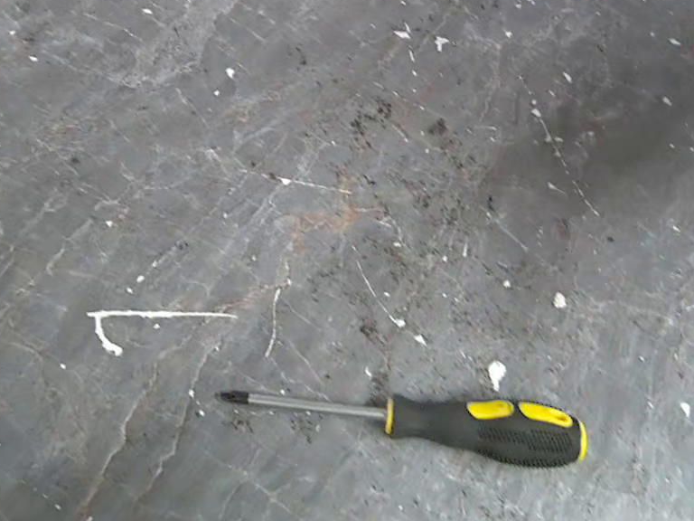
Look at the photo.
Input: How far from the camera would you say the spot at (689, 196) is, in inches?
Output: 14.0 inches
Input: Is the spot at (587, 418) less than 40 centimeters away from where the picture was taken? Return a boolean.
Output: True
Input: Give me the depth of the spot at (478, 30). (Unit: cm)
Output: 39.8 centimeters
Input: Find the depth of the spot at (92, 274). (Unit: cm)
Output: 29.9 centimeters
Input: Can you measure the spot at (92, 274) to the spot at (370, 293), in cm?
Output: 14.0 centimeters
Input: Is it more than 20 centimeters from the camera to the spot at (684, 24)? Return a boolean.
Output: True
